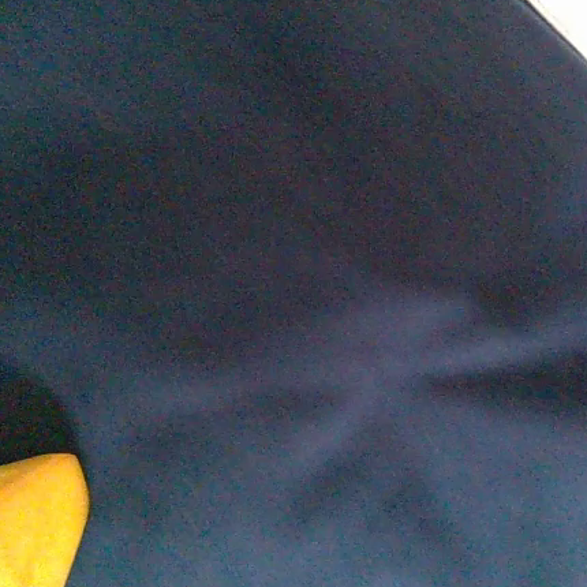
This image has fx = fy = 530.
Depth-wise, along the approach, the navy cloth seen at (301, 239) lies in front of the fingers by 3.4 centimetres.
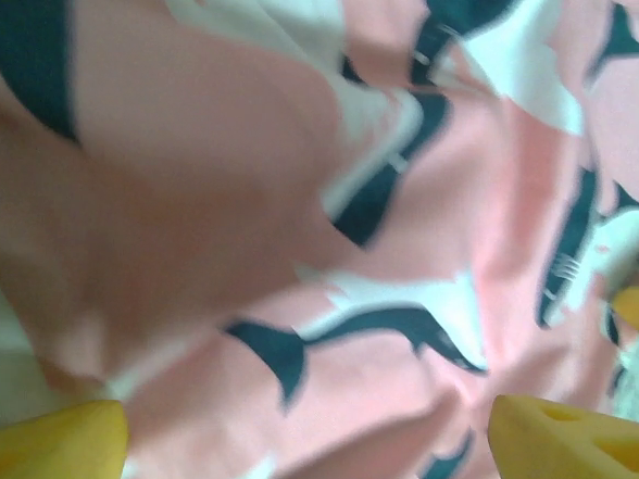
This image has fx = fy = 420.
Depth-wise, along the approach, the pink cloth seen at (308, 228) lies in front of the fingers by 4.7 centimetres.
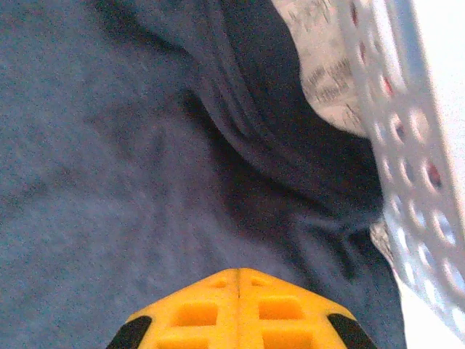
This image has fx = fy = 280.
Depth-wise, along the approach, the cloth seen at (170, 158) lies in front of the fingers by 5.7 centimetres.
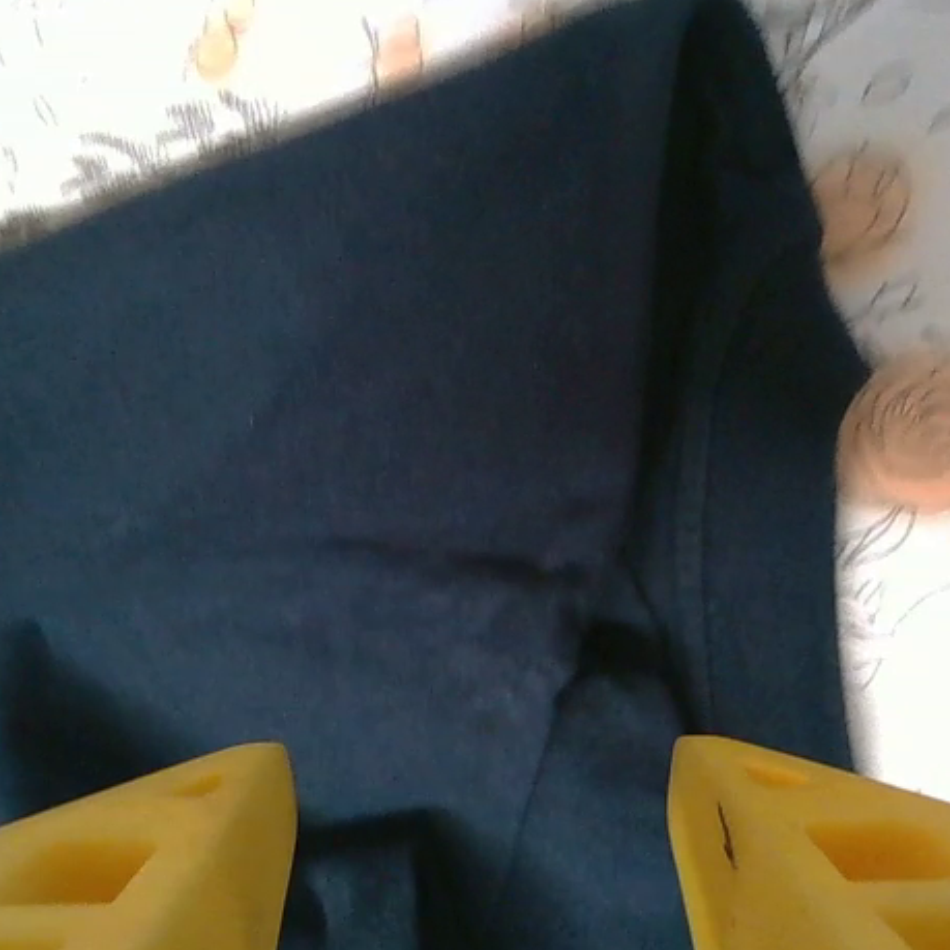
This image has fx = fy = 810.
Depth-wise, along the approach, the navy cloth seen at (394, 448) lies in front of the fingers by 8.1 centimetres.
